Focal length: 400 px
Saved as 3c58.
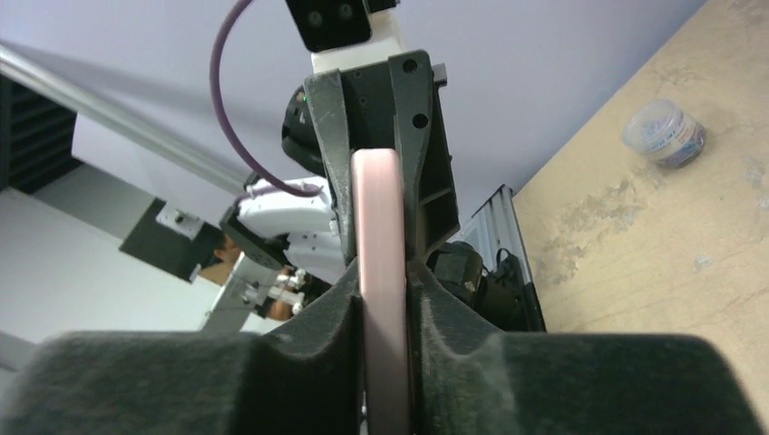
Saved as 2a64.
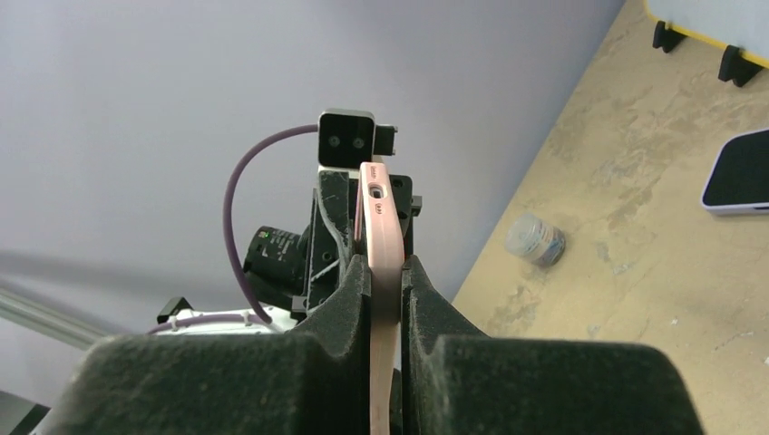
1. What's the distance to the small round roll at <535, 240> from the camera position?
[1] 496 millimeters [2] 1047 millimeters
1
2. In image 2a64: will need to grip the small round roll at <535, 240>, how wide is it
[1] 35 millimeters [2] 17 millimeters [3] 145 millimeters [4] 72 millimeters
4
